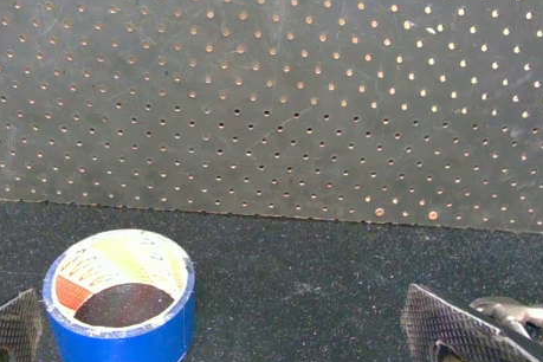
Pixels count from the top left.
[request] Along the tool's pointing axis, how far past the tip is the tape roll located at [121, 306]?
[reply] approximately 12.6 cm
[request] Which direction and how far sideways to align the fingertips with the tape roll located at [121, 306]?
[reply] 7.6 cm left
